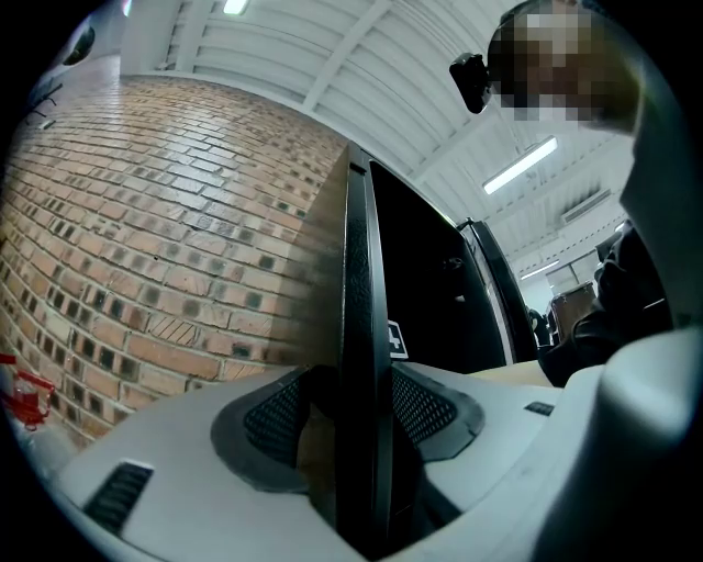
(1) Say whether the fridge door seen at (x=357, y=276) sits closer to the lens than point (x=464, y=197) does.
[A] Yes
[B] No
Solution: [A]
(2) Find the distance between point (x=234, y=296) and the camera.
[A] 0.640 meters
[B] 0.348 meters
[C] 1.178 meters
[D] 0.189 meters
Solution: [B]
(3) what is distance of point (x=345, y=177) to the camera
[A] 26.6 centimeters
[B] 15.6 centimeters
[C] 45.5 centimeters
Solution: [B]
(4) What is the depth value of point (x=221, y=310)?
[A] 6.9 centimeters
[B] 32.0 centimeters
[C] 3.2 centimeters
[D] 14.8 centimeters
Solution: [B]
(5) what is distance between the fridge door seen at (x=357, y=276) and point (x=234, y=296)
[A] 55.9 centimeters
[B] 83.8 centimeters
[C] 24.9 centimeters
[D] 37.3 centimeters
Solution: [D]
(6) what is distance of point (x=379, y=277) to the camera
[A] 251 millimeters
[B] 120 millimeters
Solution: [B]
